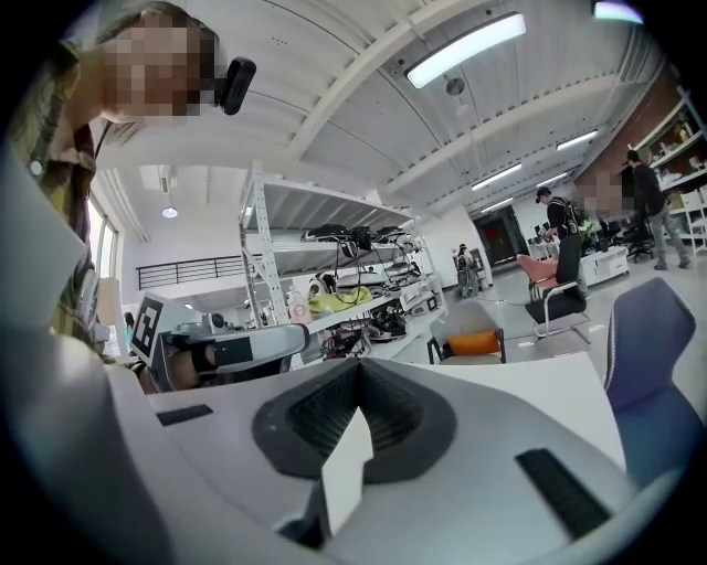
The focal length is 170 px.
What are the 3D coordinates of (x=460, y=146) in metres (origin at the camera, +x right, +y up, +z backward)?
(1.589, 2.027, -1.983)

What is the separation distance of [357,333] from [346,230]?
2.751ft

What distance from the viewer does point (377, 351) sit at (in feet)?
3.861

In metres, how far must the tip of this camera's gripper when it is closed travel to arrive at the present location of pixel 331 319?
0.797

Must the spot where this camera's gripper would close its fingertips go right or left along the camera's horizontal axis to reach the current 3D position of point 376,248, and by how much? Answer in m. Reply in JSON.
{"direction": "right", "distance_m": 0.146}

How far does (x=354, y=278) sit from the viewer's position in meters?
1.350

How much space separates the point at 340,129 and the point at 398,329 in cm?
221.5

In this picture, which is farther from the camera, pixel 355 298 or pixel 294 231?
pixel 294 231

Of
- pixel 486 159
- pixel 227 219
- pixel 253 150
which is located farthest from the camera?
pixel 227 219

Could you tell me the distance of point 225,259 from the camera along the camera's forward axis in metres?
5.546

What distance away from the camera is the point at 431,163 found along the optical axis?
7.798ft

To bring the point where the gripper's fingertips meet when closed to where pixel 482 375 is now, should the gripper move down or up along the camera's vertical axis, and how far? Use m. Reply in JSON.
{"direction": "down", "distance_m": 0.246}

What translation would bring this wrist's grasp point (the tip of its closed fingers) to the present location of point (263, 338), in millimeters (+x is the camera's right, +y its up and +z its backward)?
(-70, 2, -13)

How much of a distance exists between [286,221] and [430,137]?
236.6 centimetres

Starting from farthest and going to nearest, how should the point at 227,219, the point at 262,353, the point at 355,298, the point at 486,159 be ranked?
the point at 227,219
the point at 486,159
the point at 355,298
the point at 262,353

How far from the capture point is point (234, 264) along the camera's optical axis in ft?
18.941

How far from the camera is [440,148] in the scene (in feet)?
7.168

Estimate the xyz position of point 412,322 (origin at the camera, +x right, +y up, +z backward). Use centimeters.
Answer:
(57.7, -51.2, -170.4)

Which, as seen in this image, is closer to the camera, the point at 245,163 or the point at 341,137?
the point at 245,163

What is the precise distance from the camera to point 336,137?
1669 mm

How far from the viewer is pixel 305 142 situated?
1.440 m

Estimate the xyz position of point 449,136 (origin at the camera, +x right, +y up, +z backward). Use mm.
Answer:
(1377, 2125, -1916)

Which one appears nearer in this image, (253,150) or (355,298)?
(355,298)

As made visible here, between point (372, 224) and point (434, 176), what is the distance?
218.2cm

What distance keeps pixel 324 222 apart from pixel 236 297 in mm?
6891

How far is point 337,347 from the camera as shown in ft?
3.926

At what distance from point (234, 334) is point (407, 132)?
106.18 inches
